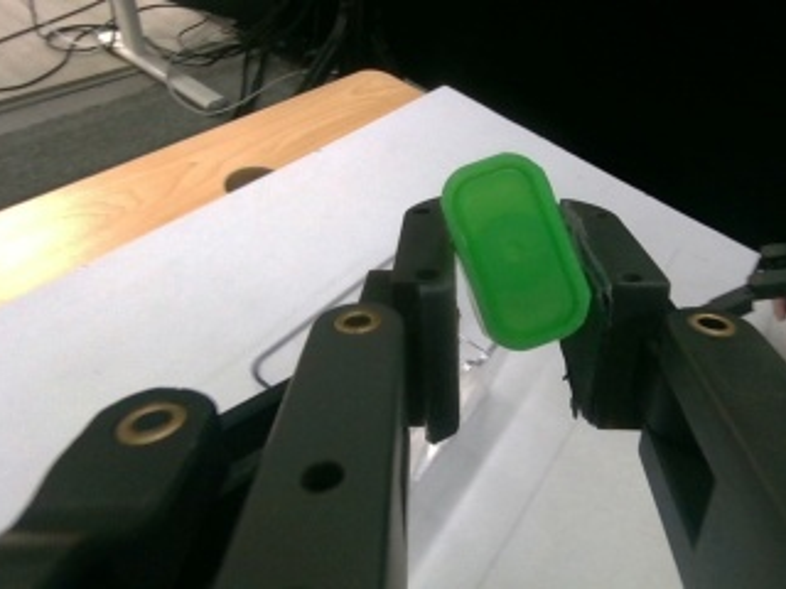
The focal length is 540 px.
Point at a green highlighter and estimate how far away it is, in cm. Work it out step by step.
Pixel: (499, 207)
Opposite edges: (484, 161), (548, 342)
Span in the image = sqrt((548 - 484)^2 + (342 - 161)^2) = 192 px
Real span ≈ 3.2 cm
Depth = focal length * real span / span in the image = 540 * 3.2 / 192 = 9.0 cm
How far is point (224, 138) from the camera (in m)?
0.475
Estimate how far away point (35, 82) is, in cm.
150.2
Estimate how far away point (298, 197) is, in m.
0.412
